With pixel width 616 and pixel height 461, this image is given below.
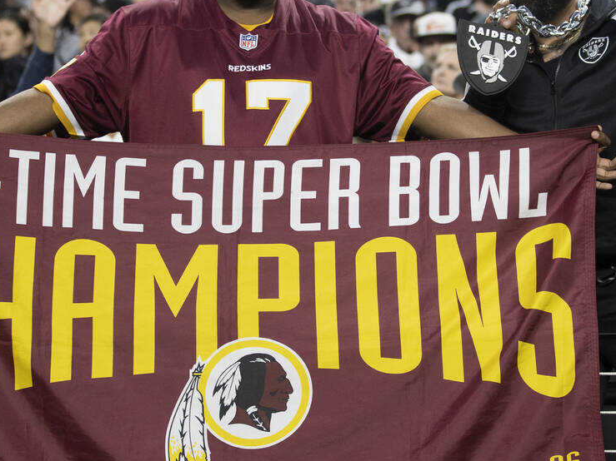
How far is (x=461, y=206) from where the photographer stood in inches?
151

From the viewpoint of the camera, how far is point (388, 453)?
3659mm

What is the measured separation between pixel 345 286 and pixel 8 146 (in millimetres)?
1164

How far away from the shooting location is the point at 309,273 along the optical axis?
3.78 m

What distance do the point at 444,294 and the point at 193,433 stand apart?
0.89m

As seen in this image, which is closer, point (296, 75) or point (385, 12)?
point (296, 75)

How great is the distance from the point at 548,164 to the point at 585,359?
625mm

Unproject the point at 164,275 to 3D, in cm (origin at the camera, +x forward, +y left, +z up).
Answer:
(377, 45, -14)

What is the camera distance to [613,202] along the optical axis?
13.3 ft

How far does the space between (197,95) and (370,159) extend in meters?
0.64

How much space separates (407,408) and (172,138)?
1195mm

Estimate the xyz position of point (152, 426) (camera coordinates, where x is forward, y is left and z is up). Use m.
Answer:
(3.65, 0.47, -0.60)

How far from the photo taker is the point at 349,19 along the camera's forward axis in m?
4.19

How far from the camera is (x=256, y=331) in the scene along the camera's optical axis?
3719 millimetres

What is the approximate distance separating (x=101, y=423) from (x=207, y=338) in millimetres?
410

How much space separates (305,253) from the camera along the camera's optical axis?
3.80 metres

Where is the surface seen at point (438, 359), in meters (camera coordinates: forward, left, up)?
(3.73, -0.40, -0.40)

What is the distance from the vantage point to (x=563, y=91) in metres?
4.12

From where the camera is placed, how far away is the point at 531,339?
12.4 feet

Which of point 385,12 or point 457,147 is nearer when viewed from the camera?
point 457,147
